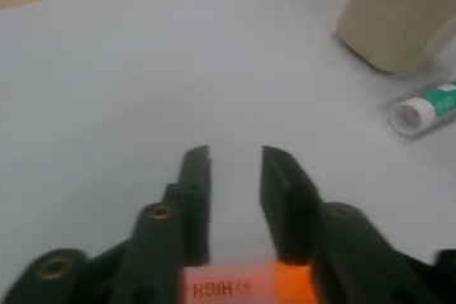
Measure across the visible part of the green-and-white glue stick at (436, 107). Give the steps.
True size ≈ 2.3 cm
Endpoints: (430, 91), (442, 119)
Apparent size = sqrt((442 - 430)^2 + (119 - 91)^2) = 30 px
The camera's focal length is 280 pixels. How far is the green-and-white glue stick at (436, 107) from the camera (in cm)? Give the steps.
Depth = focal length * true size / apparent size = 280 * 2.3 / 30 = 21.5 cm
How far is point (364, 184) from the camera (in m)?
0.190
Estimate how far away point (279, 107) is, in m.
0.222
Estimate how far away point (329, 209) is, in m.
0.072
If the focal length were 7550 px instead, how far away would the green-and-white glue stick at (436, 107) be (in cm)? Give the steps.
Depth = focal length * true size / apparent size = 7550 * 2.3 / 30 = 578.8 cm
